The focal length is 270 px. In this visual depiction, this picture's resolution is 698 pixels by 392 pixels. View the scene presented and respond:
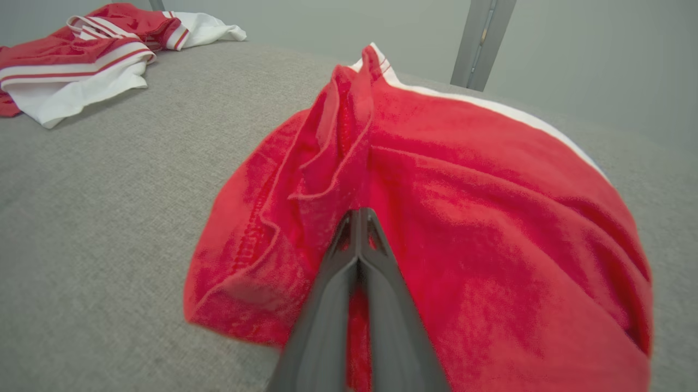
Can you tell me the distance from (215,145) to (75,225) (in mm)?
96

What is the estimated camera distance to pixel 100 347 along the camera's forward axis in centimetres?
11.2

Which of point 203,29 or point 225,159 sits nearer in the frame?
point 225,159

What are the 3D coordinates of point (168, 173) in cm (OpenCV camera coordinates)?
(-12.2, -1.5, 18.0)

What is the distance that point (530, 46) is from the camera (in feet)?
1.593

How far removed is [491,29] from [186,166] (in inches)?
22.64

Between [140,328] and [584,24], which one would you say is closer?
[140,328]

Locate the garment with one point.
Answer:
(491, 229)

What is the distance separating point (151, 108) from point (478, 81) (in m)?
0.584

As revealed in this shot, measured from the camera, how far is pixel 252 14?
0.729 meters

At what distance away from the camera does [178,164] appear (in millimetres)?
186

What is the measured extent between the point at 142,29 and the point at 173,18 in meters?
0.041

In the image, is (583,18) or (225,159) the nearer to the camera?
(225,159)

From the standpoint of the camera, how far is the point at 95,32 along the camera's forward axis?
0.284 meters

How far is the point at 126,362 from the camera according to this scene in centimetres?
10.8

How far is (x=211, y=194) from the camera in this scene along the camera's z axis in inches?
6.55

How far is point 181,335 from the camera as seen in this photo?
0.114 m

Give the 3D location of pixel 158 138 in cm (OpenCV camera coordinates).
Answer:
(-14.9, -4.5, 20.8)
